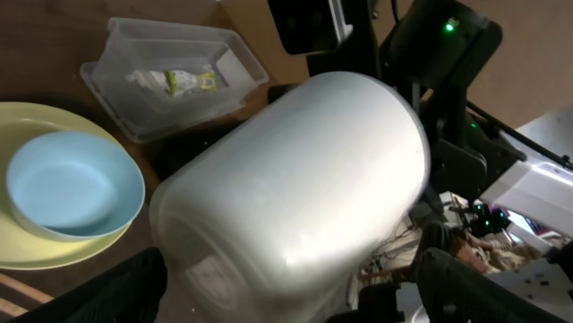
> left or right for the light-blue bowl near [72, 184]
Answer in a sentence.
In this image, the light-blue bowl near [72, 184] sits on the gripper's left.
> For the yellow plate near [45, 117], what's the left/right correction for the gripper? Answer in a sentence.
The side-to-side move that centers the gripper on the yellow plate near [45, 117] is 10.9 inches to the left.
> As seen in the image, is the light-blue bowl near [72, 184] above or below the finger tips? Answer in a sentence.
In the image, the light-blue bowl near [72, 184] is above the finger tips.
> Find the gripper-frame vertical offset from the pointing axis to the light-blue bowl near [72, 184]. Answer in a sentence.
For the arm to point straight at the light-blue bowl near [72, 184], its up/down shift in the end effector's frame is 3.7 inches down.
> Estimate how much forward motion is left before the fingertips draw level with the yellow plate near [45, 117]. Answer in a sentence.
The forward offset of the yellow plate near [45, 117] from the gripper's fingertips along the gripper's axis is 9.6 inches.
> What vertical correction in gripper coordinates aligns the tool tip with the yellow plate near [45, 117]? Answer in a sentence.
The up/down offset of the yellow plate near [45, 117] from the tool axis, in gripper coordinates, is 1.0 inches down.
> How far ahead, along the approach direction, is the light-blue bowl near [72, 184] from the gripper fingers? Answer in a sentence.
The along-axis distance from the fingertips to the light-blue bowl near [72, 184] works out to 8.2 inches.
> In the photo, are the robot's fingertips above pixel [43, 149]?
No.
